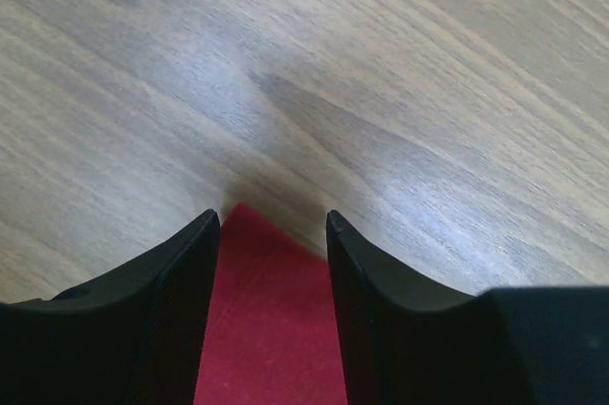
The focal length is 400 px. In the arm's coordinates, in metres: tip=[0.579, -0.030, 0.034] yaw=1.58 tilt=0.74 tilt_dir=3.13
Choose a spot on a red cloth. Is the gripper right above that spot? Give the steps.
Red cloth: at (272, 354)
Spot straight below the gripper: (271, 213)
Error right in the image ≈ -0.001 m
Error up in the image ≈ -0.063 m
Image right, in the arm's axes = (cos(yaw), sin(yaw)) = (cos(1.58), sin(1.58)) = (-0.009, 1.000)
Image up, in the arm's axes = (-sin(yaw), cos(yaw)) = (-1.000, -0.009)
Move = error right × image right + error up × image up = -0.001 × (-0.009, 1.000) + (-0.063) × (-1.000, -0.009) = (0.063, 0.000) m
Target = tip + move = (0.579, -0.030) + (0.063, 0.000) = (0.642, -0.030) m
Distance to move = √(0.063² + 0.000²) = 0.063 m
Lined up (within 0.02 m)? 0.063 ≥ 0.02, so no
